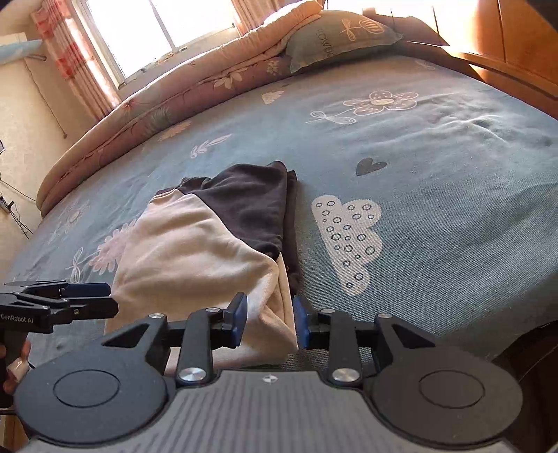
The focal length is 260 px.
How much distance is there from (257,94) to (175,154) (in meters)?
0.355

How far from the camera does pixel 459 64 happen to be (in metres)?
0.433

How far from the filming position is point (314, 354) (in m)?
0.170

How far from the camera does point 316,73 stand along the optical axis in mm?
746

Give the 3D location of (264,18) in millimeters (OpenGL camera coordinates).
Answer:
(-51, 2015, -1734)

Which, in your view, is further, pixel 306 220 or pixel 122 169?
pixel 122 169

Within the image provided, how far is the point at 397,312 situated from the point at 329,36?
35.67 inches

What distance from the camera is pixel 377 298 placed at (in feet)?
0.624

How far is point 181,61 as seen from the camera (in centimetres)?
200.3

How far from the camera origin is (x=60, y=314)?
5.85 inches

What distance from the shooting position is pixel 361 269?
0.215 metres

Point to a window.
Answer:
[157,27]

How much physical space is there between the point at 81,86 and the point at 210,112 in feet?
7.518

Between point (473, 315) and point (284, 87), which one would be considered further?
point (284, 87)

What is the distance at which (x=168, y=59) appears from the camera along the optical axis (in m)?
1.974

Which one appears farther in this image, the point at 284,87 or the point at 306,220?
the point at 284,87

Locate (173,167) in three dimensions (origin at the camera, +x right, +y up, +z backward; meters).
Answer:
(-0.228, 0.169, -0.568)

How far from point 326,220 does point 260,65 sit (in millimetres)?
880
